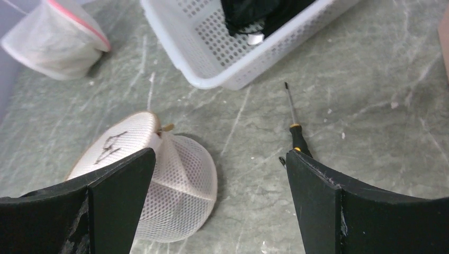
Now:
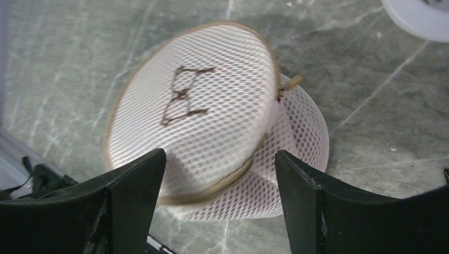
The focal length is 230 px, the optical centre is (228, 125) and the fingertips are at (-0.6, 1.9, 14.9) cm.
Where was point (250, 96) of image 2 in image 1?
[141, 136]
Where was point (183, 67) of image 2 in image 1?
[111, 136]
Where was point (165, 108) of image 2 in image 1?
[98, 157]
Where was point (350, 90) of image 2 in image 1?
[220, 133]
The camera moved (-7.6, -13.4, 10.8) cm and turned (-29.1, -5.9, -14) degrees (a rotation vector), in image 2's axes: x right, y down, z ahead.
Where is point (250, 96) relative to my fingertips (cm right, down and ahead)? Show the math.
Match in image 1: (141, 136)
Lens distortion: small
Without the rotation = (141, 136) rotated by (29.1, 5.9, 14) degrees = (173, -8)
Parallax in y = -8 - 96 = -104 px
Pixels from centre = -8 - 125 = -133 px
Depth = (focal length * move down - pixels from centre * move ahead) / parallax = (230 * (-13.4) - (-133) * 10.8) / (-104) = (-3082 - (-1436.4)) / (-104) = -1645.6 / (-104) = 15.8 cm
Right of the camera = (x - centre x) * depth / focal length = (250 - 228) * 15.8 / 230 = 1.5 cm
Down from the camera = (y - centre y) * depth / focal length = (96 - 125) * 15.8 / 230 = -2.0 cm
From the fingertips = (right, down, depth) - fingertips = (1.5, -2.0, 15.8) - (-0.6, 1.9, 14.9) = (2.1, -3.9, 0.9) cm
Would the fingertips close on that exact spot? no
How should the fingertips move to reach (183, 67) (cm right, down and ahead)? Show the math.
Match in image 1: (111, 136)
Lens distortion: small
Without the rotation = (111, 136) rotated by (29.1, 5.9, 14) degrees = (141, -16)
Parallax in y = -16 - 67 = -83 px
Pixels from centre = -16 - 125 = -141 px
Depth = (focal length * move down - pixels from centre * move ahead) / parallax = (230 * (-13.4) - (-141) * 10.8) / (-83) = (-3082 - (-1522.8)) / (-83) = -1559.2 / (-83) = 18.8 cm
Right of the camera = (x - centre x) * depth / focal length = (183 - 228) * 18.8 / 230 = -3.7 cm
Down from the camera = (y - centre y) * depth / focal length = (67 - 125) * 18.8 / 230 = -4.7 cm
From the fingertips = (right, down, depth) - fingertips = (-3.7, -4.7, 18.8) - (-0.6, 1.9, 14.9) = (-3.1, -6.6, 3.9) cm
Would the fingertips close on that exact spot? no
